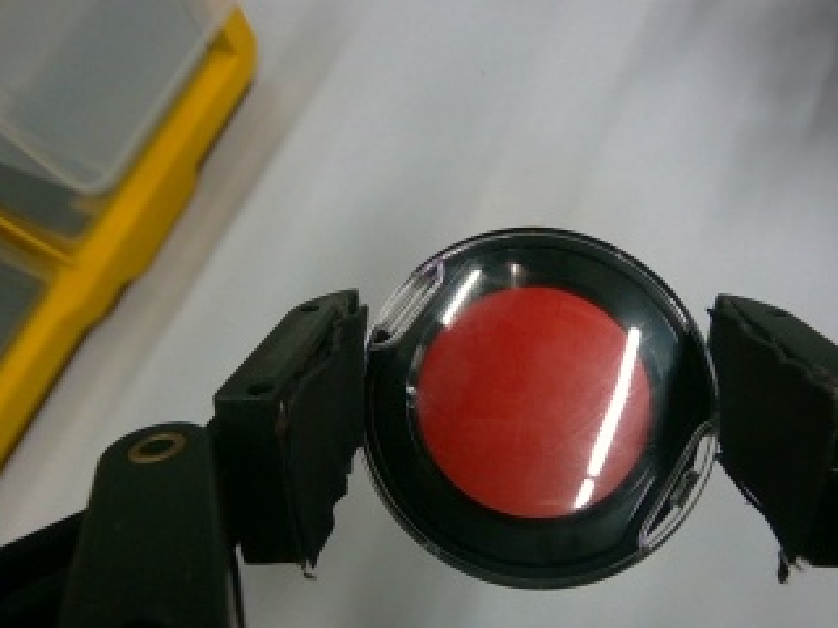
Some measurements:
Prompt: Is the red disc too wide for the jaws at an opening of 1cm? True or false?
Response: True.

Prompt: To place the red disc at the yellow organizer at pixel (87, 268), which direction across the image would it travel, left or right?
Response: Left.

Prompt: If the red disc were pushed to the yellow organizer at pixel (87, 268), would it move closer to the viewer or farther from the viewer?
Response: Farther.

Prompt: Which way, up or down in the image, would the yellow organizer at pixel (87, 268) have to slide to end up at the red disc?
Response: Down.

